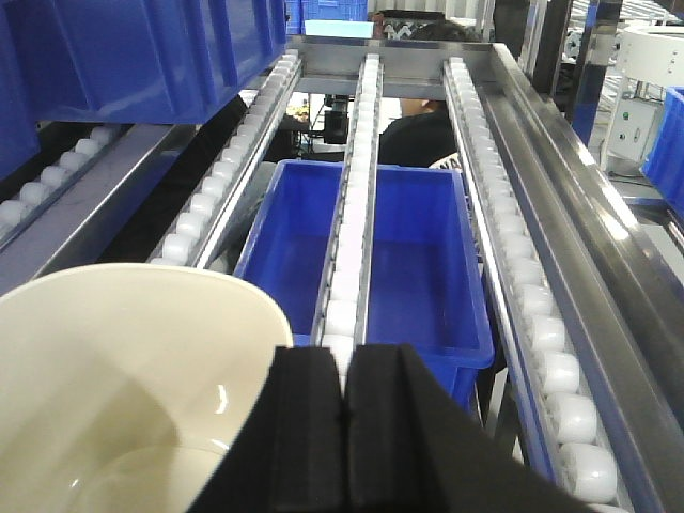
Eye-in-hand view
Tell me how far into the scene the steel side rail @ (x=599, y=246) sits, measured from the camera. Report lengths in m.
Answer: The camera is 0.480 m from the steel side rail @ (x=599, y=246).
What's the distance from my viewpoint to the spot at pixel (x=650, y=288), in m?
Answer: That's 0.405 m.
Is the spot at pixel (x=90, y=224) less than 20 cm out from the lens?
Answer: No.
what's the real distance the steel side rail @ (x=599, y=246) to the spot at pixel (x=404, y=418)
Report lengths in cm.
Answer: Roughly 44.8 cm in a straight line.
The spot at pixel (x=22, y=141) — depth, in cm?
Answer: The spot at pixel (x=22, y=141) sits about 54.3 cm away.
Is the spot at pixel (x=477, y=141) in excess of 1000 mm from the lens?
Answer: No.
